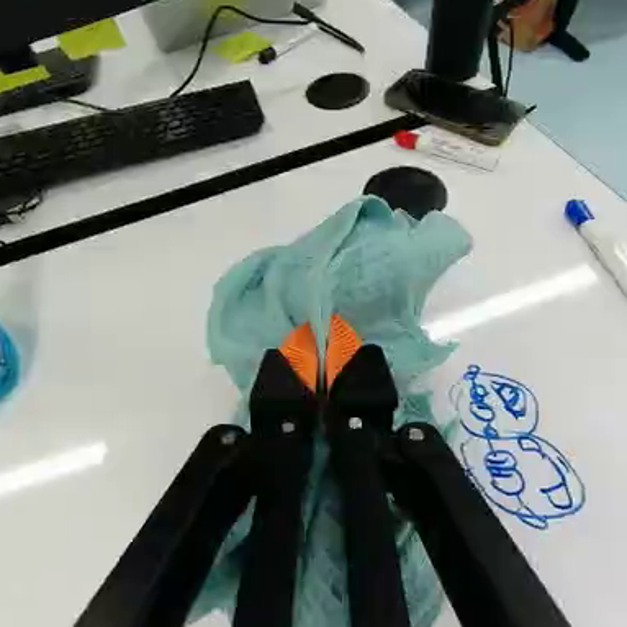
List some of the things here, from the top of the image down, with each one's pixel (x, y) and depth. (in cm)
1. yellow sticky note: [85, 41], 49.1 cm
2. yellow sticky note: [243, 46], 64.1 cm
3. red whiteboard marker: [447, 146], 44.2 cm

